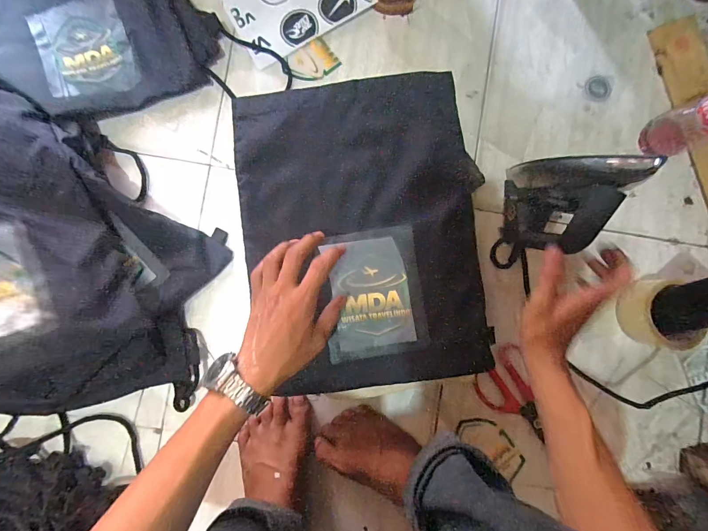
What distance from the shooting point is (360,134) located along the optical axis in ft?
1.421

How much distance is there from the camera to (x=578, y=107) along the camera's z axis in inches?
20.35

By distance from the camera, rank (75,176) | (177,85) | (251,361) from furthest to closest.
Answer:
1. (177,85)
2. (75,176)
3. (251,361)

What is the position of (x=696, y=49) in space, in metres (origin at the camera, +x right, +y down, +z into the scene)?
(0.491, -0.309, 0.494)

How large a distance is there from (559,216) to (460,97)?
250mm

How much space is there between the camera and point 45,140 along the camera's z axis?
44.1cm

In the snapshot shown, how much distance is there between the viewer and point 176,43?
493mm

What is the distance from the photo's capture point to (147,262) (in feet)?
1.559

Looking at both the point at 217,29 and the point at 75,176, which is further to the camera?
the point at 217,29

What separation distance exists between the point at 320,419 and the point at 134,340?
280 mm

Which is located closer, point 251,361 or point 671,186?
point 251,361

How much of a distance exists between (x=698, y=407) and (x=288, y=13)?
833 mm

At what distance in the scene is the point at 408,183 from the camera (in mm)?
429

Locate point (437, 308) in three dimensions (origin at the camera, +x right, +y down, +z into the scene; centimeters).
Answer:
(10.2, 5.2, 42.2)

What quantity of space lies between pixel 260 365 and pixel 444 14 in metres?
0.555

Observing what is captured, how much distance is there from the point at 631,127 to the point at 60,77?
2.702ft

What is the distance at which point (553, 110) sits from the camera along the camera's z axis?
516 mm

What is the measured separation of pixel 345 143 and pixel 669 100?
0.486 metres

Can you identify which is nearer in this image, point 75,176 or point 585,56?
point 75,176

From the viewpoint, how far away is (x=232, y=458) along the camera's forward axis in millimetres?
494

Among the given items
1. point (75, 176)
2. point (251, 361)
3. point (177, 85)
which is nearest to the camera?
point (251, 361)

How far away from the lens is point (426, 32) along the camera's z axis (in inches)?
20.42

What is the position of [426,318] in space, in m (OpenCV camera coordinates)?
(0.089, 0.065, 0.421)
